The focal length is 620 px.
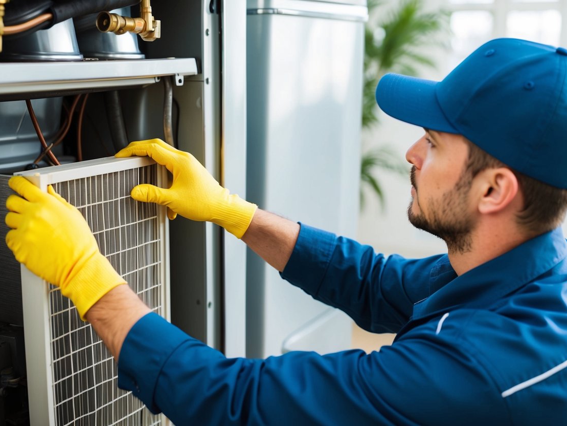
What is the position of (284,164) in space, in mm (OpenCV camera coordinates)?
(3, -127, 1602)

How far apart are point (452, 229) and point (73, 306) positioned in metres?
0.69

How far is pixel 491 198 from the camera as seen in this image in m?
1.05

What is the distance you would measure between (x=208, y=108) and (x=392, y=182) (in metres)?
2.85

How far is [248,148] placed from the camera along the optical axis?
155cm

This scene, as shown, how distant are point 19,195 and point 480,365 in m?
0.77

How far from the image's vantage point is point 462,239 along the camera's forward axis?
1127 millimetres

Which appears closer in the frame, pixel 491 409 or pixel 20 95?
pixel 491 409

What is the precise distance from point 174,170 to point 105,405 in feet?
1.55

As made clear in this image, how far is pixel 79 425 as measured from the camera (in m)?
1.15

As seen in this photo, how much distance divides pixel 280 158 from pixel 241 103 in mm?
239

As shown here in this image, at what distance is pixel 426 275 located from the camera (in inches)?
53.5

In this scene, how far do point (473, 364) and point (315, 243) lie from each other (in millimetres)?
555

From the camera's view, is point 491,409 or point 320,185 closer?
point 491,409

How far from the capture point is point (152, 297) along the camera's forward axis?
4.12 ft

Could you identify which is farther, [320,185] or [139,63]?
[320,185]

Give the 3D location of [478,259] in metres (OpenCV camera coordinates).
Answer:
(0.36, 0.09, 1.13)

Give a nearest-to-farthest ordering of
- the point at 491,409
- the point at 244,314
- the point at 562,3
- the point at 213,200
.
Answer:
the point at 491,409 → the point at 213,200 → the point at 244,314 → the point at 562,3

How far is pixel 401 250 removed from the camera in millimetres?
4121

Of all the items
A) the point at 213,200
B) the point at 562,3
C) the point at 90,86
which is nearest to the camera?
the point at 90,86

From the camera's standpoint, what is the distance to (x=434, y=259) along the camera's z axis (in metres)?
1.40

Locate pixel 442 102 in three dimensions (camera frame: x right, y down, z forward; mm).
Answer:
(284, -197, 1101)

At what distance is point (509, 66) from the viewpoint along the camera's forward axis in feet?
3.36
